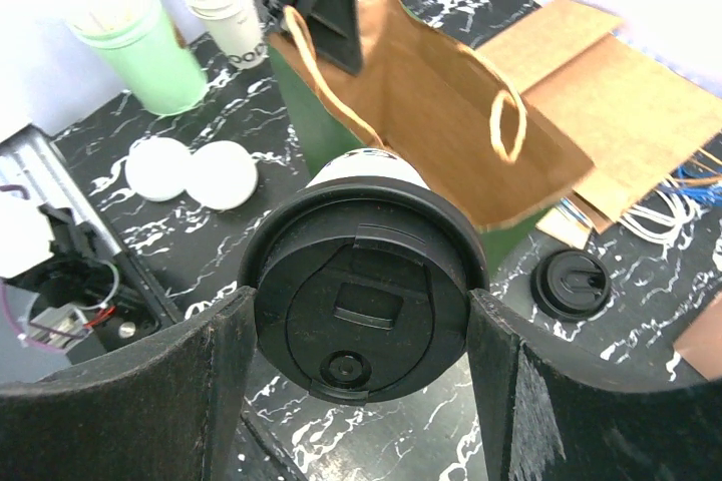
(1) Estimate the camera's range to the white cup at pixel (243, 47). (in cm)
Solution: 63.1 centimeters, roughly.
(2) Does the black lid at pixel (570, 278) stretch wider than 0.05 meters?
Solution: Yes
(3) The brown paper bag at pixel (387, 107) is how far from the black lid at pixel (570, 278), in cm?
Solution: Straight line: 28.5 centimeters.
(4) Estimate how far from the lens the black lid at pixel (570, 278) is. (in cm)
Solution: Approximately 50.5 centimeters.
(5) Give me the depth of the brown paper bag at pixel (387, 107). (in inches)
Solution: Estimated at 17.6 inches.
